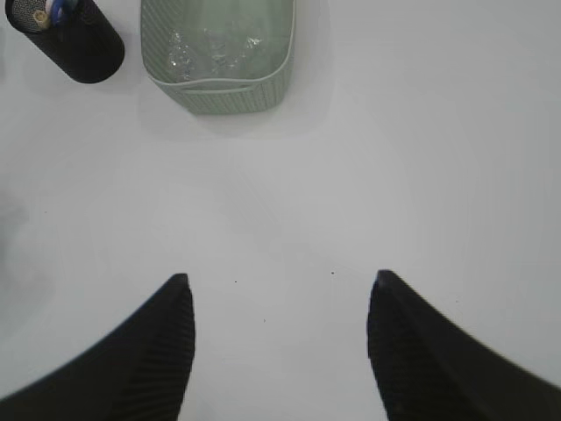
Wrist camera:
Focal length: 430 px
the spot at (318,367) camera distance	42.2 centimetres
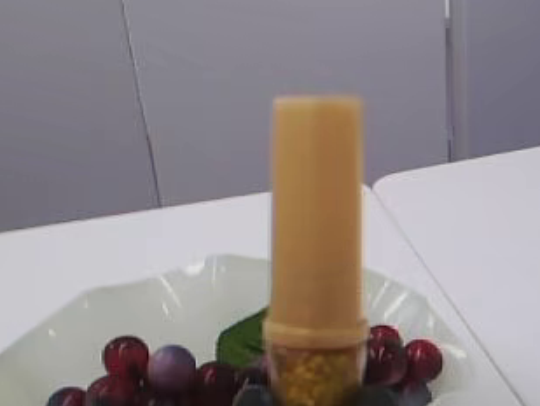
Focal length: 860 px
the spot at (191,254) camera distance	62.2 centimetres
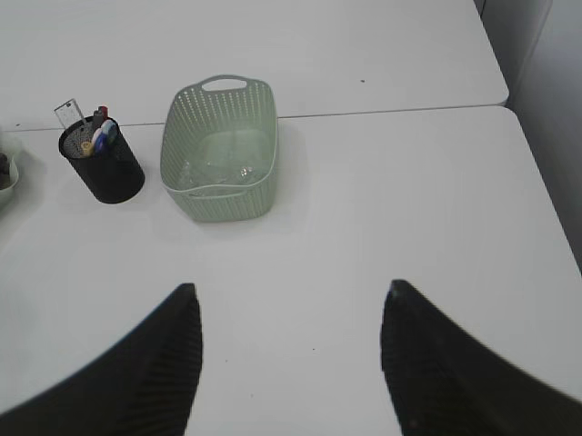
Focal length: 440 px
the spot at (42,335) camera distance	56.0 centimetres
